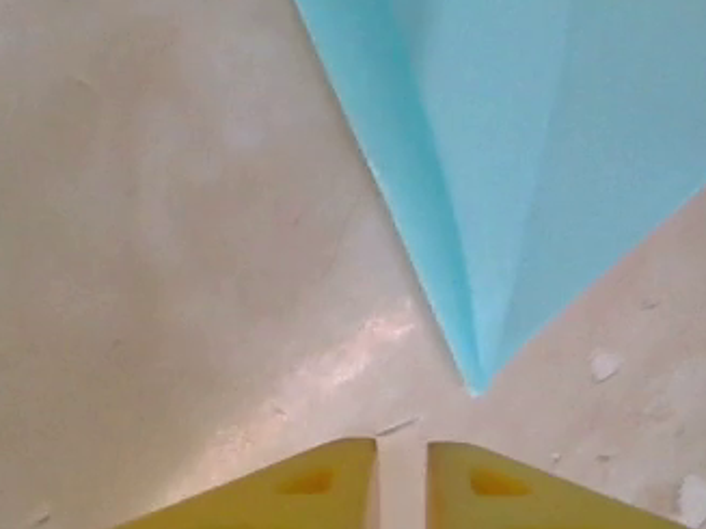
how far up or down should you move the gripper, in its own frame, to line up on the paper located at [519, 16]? 0.033 m up
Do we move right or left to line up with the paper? right
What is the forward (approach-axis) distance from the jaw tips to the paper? ~0.071 m
